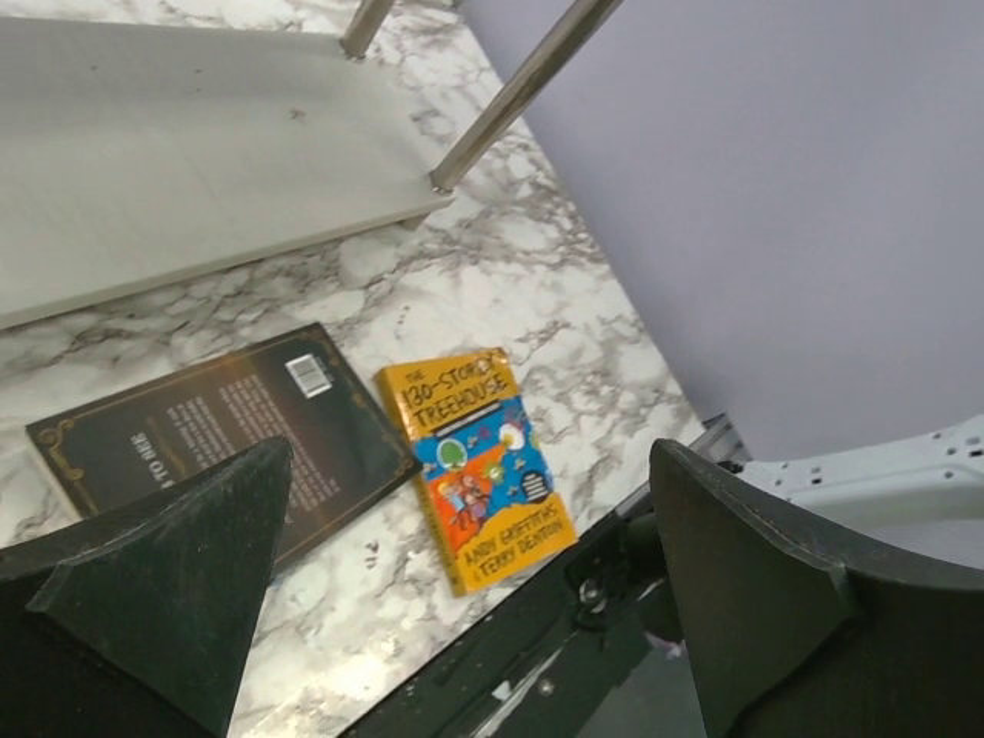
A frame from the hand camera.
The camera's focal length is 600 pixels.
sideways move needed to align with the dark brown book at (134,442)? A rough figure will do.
From here, 21 cm to the left.
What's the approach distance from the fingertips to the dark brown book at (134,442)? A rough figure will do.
Approx. 12 cm.
